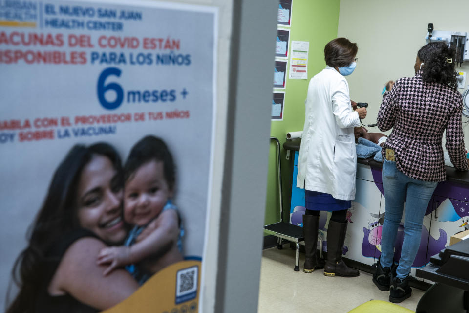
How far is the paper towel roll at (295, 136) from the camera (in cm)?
421.1
